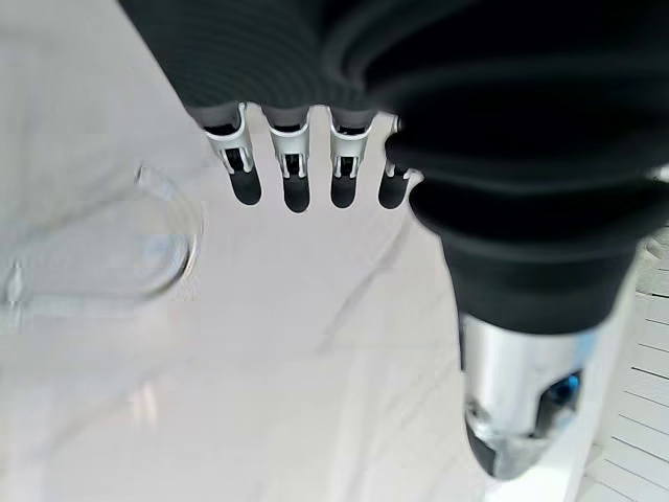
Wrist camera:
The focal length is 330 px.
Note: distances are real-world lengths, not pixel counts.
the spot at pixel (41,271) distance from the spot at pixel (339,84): 62 cm
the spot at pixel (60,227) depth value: 50 cm
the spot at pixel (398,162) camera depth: 7 cm
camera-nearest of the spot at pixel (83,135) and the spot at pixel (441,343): the spot at pixel (83,135)
